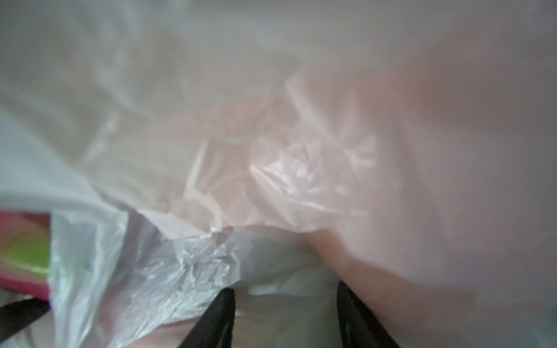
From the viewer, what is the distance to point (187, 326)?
102mm

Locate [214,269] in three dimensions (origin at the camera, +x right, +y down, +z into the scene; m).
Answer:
(-0.034, 0.041, 0.098)

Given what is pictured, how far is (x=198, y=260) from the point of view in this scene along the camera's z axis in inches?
3.87

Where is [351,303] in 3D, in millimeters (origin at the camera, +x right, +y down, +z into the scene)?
(27, 45, 78)

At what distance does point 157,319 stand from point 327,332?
8.5 cm

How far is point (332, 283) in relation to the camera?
0.308 feet

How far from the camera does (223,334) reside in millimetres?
77

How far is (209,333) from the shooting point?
66mm

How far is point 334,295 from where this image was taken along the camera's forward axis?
0.309 feet

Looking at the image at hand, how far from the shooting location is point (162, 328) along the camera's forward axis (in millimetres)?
100

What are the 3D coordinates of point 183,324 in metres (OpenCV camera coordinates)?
(-0.052, 0.070, 0.103)

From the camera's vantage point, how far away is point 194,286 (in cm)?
10.0

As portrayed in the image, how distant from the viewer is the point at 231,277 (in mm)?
97
